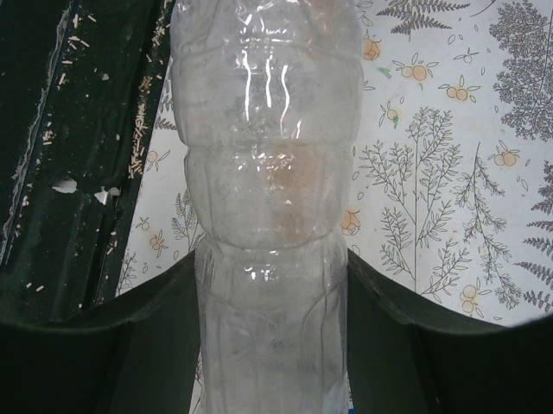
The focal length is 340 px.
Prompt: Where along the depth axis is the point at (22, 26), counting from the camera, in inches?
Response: about 11 inches

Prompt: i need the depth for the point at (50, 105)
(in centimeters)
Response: about 26 centimeters

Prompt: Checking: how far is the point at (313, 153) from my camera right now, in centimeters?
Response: about 9 centimeters

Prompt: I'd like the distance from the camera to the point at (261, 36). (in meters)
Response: about 0.08 meters

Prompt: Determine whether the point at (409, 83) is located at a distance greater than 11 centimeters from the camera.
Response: yes

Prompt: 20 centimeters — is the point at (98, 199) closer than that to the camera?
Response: no

